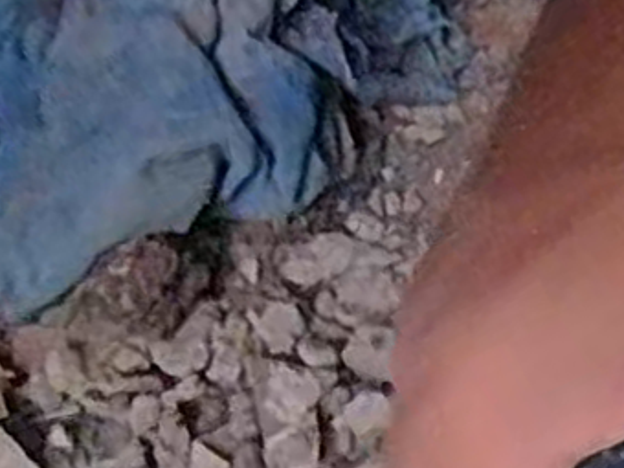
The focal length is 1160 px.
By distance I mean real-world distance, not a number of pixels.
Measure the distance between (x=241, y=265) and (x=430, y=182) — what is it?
3.33 inches

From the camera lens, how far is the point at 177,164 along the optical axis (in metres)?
0.37

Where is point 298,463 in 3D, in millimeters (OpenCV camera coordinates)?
(-4, 72, 365)

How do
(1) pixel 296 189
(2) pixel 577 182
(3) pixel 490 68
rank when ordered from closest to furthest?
(2) pixel 577 182 → (1) pixel 296 189 → (3) pixel 490 68

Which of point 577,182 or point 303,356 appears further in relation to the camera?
point 303,356

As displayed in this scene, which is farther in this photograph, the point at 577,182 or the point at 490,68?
the point at 490,68

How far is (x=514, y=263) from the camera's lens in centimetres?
15.5

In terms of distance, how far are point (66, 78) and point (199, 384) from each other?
0.361 feet

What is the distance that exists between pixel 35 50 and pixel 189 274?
0.09 m

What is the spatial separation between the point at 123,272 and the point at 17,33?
101 mm

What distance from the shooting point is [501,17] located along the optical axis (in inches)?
20.49

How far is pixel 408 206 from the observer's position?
0.44m

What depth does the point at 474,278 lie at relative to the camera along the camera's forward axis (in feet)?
0.52

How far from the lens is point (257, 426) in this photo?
0.38 m

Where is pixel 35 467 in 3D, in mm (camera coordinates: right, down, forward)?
(-85, 72, 367)

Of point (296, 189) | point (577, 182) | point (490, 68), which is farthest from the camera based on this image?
point (490, 68)

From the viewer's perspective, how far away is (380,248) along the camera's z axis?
0.42m

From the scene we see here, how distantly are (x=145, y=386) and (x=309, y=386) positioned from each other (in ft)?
0.18

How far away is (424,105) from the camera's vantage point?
482 mm

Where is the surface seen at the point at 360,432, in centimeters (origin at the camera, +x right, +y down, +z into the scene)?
(1.6, 6.5, 38.1)

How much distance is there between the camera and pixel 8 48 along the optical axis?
417 millimetres

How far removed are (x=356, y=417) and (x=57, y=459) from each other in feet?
0.31

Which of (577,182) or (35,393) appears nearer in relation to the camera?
(577,182)
